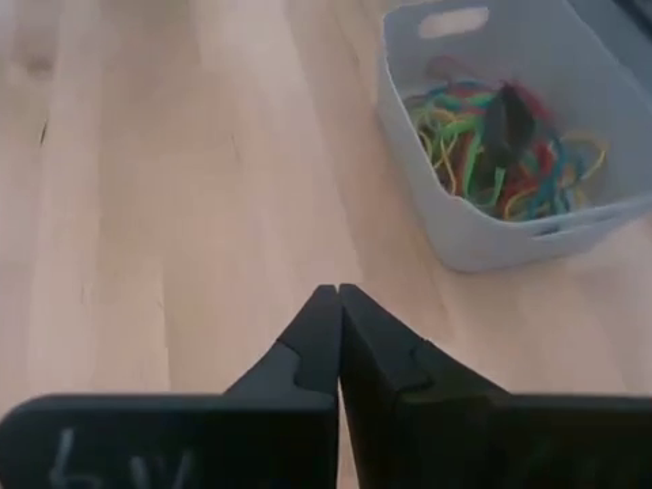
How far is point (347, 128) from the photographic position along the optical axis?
0.382 meters

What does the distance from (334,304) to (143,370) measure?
0.751 feet

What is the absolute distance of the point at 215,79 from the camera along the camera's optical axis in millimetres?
406

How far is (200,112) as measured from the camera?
1.265 feet

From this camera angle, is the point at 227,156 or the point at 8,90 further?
the point at 8,90

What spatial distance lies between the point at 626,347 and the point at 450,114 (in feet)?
0.646

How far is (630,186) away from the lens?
0.306m

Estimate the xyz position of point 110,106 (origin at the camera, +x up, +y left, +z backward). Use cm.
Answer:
(12.6, 19.6, -38.5)

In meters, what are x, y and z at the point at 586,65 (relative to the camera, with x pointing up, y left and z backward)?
(0.125, -0.181, -0.323)

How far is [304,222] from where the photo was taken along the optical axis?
33.5 cm

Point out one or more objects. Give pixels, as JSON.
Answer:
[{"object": "bin", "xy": [563, 204]}]

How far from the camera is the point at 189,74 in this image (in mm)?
409

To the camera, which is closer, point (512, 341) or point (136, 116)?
point (512, 341)

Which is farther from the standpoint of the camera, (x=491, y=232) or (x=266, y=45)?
(x=266, y=45)

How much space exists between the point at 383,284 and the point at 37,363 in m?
0.238

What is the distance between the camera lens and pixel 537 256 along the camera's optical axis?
308mm

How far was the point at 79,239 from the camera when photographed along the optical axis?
31.9cm
